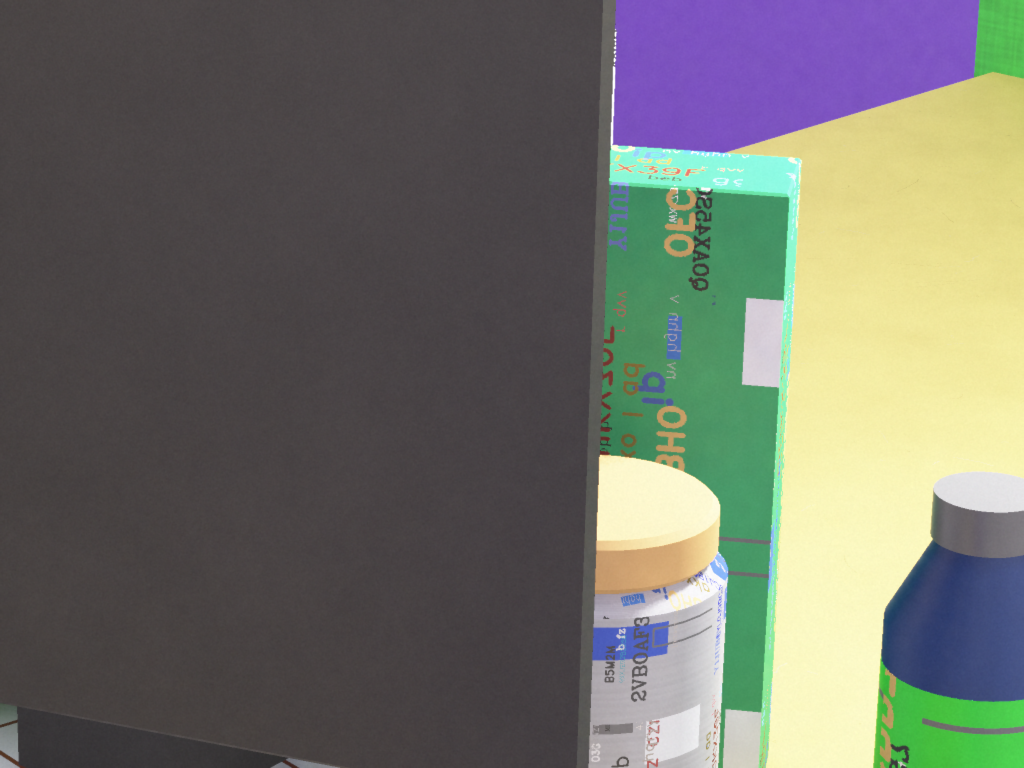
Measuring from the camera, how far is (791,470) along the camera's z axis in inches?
49.82

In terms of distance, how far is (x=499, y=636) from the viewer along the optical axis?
2.333 ft

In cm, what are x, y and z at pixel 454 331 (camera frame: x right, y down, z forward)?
(-1.2, -1.1, 69.3)

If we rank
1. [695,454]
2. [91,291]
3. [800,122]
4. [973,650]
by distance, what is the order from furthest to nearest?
[800,122], [695,454], [973,650], [91,291]

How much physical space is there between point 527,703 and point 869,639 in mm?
423

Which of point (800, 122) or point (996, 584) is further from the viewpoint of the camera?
point (800, 122)

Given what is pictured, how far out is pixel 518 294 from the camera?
0.685 metres

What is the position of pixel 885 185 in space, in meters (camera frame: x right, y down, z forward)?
(0.179, -0.095, 1.630)

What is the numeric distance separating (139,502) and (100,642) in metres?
0.036

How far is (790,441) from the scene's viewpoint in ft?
4.247

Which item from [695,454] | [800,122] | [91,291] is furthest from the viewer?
[800,122]

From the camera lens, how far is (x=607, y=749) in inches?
35.10

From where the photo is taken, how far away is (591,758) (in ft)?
2.926

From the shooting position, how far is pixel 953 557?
2.970 feet

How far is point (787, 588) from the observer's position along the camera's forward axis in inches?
45.63

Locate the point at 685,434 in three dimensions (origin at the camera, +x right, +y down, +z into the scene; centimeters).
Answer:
(4.9, 1.4, 96.2)

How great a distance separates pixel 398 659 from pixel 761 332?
256 mm

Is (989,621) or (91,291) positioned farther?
(989,621)

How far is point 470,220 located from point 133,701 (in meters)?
0.143

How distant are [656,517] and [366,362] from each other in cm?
20.6

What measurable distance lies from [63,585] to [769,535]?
281 mm

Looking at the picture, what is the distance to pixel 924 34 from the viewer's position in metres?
4.816
